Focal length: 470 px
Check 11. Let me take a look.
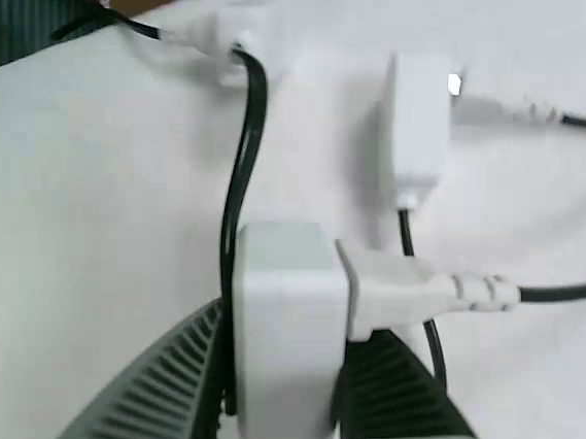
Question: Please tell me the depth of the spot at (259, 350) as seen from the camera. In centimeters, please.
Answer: 10.3

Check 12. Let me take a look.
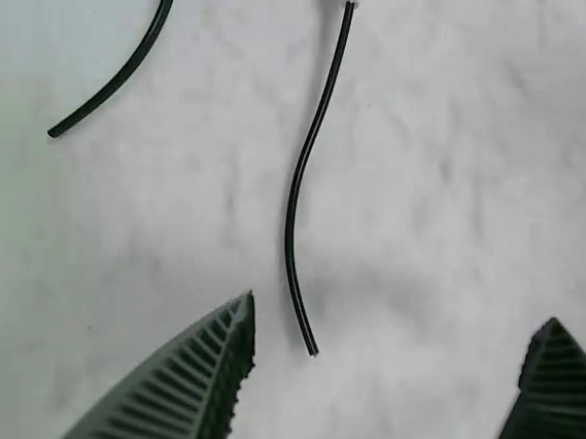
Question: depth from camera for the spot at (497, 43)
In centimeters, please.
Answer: 16.7

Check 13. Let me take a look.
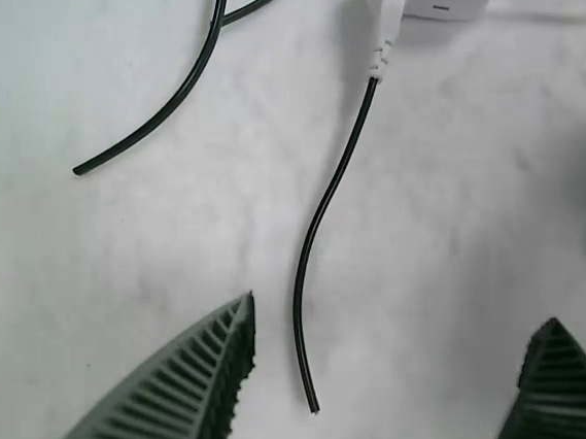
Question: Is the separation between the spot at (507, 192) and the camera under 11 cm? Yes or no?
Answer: No.

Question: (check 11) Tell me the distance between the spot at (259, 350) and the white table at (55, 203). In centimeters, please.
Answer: 15.4

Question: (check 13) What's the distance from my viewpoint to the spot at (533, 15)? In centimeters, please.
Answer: 19.1

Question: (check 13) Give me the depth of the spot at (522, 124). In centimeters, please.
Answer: 18.4

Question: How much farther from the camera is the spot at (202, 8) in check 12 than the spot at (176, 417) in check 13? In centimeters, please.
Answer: 8.3

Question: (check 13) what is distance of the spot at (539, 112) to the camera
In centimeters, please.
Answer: 18.5

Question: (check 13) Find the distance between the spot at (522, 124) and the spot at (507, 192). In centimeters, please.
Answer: 2.8

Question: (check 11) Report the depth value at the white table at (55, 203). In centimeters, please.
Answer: 21.2

